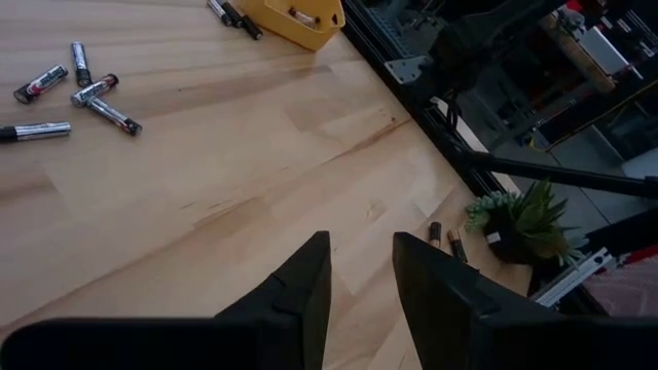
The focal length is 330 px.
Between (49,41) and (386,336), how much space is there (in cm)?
40.2

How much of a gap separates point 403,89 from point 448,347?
1.865 ft

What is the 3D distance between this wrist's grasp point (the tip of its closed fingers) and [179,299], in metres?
0.187

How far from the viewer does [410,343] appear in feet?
1.097

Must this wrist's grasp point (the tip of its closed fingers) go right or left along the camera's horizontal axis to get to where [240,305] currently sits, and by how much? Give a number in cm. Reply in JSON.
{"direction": "left", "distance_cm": 2.7}

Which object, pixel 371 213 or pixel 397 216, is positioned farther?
pixel 397 216

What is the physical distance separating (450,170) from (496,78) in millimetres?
3079

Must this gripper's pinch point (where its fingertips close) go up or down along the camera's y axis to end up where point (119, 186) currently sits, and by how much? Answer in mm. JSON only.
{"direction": "up", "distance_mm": 20}

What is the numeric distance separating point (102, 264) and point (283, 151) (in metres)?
0.203

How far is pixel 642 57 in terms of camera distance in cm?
260.6

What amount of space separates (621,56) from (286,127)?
2.346 metres

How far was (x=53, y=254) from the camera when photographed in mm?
212

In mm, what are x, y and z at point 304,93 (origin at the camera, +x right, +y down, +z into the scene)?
(-36, -129, 451)

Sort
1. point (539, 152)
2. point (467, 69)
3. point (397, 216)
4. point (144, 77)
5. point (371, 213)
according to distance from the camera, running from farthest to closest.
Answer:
1. point (539, 152)
2. point (467, 69)
3. point (397, 216)
4. point (371, 213)
5. point (144, 77)

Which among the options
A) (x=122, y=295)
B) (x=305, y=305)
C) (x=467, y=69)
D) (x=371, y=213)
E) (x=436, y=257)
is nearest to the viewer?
(x=305, y=305)

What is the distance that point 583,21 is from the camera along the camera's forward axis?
2.004 metres

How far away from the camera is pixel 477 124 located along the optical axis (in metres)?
2.812

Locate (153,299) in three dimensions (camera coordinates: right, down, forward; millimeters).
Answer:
(-123, 78, 230)

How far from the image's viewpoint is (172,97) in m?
0.325

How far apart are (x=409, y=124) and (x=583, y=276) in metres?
0.348

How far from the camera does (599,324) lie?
1.36 inches

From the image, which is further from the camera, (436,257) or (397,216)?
(397,216)

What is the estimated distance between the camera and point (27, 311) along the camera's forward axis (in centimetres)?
19.2

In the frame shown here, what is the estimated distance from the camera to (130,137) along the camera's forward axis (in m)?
0.280

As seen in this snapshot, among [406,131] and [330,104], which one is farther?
[406,131]

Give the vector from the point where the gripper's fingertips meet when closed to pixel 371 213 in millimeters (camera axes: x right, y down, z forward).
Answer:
(39, 11, 292)

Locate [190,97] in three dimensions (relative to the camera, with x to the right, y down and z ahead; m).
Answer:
(-0.143, -0.093, 0.338)
